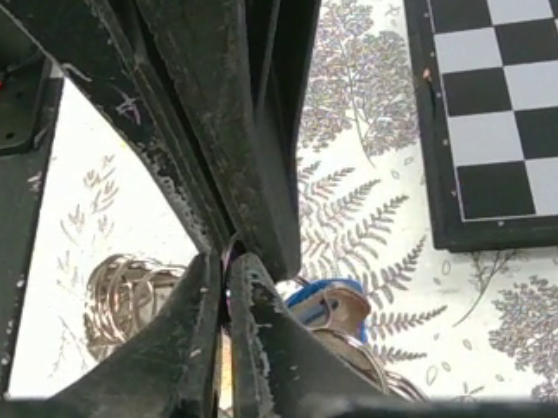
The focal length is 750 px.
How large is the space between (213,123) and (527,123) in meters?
0.322

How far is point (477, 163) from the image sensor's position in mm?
407

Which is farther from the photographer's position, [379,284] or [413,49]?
[413,49]

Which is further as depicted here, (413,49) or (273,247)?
(413,49)

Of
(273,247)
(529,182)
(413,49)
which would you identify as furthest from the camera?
(413,49)

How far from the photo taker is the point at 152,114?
0.436ft

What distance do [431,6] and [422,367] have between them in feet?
0.792

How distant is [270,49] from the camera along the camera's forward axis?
0.483 feet

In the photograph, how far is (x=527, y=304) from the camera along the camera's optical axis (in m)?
0.377

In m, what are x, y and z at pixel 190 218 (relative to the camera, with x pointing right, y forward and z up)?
(-0.018, 0.148, -0.002)

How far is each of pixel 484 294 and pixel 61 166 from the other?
0.909 ft

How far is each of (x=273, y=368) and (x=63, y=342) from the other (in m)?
0.342

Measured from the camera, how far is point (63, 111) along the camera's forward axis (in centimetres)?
51.7

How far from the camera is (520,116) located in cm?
42.0

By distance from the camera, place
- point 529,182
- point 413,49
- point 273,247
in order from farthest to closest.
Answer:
point 413,49 > point 529,182 > point 273,247

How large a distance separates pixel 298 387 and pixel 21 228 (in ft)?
1.345

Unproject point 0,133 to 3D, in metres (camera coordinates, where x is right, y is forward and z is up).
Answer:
(-0.194, 0.506, 0.052)

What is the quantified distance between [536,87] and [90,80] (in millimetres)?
354

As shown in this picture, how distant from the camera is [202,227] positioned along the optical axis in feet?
0.489

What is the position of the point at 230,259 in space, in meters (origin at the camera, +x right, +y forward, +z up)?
(-0.010, 0.153, -0.010)

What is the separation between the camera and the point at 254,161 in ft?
0.459

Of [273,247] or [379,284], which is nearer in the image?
[273,247]

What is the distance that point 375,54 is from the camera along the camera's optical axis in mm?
497
